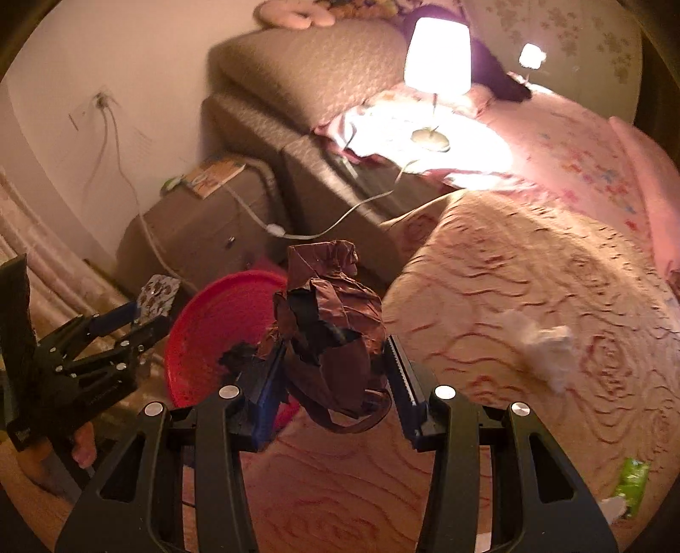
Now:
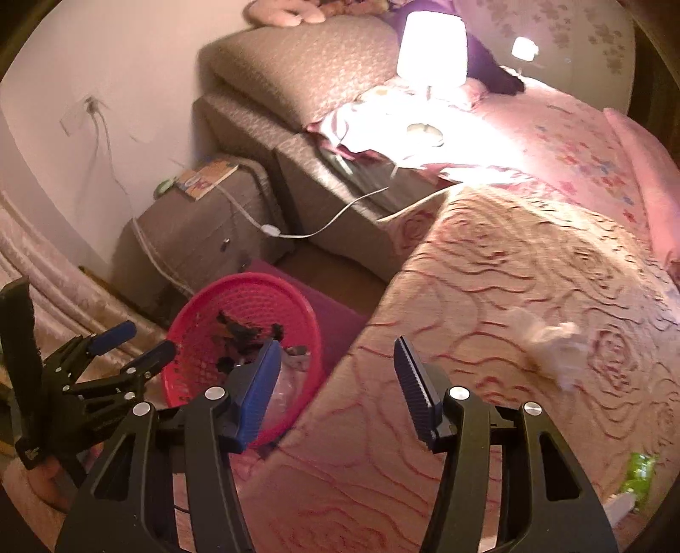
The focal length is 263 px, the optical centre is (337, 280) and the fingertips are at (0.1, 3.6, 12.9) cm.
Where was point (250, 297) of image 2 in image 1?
[255, 295]
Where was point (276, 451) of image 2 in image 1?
[275, 441]
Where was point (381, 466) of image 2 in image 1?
[375, 459]
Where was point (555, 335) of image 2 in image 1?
[548, 338]
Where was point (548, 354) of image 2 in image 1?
[540, 356]
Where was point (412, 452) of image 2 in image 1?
[406, 445]
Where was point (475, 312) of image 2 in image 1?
[470, 313]
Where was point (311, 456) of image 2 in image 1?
[307, 447]
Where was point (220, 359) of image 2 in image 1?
[223, 354]
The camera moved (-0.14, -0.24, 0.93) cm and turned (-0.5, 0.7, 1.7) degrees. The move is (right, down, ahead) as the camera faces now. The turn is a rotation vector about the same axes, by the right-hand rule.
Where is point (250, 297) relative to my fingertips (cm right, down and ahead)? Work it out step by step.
Match in image 1: (255, 295)
Lens distortion: small
Corrected for the turn = (255, 295) rotated by (0.5, -0.7, -1.7) degrees = (252, 295)
Disparity in x = 252 - 250 = 2 px, too small to triangulate
Depth by eye ≈ 32.1 cm
Right of the camera ≈ -11.1 cm
Down from the camera ≈ 2.3 cm
Offset = (right, down, depth) - fingertips = (-11.1, 2.3, 32.1) - (0.1, 3.6, 12.9) = (-11.2, -1.3, 19.2) cm
Between the fingers? no
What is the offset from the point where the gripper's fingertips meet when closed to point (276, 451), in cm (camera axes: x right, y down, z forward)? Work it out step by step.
Match in image 1: (275, 441)
Lens distortion: too large to triangulate
Depth by eye ≈ 14.6 cm
Right of the camera ≈ -4.1 cm
Down from the camera ≈ 11.5 cm
Offset = (right, down, depth) - fingertips = (-4.1, 11.5, 14.6) - (0.1, 3.6, 12.9) = (-4.2, 7.9, 1.7) cm
Between the fingers? no
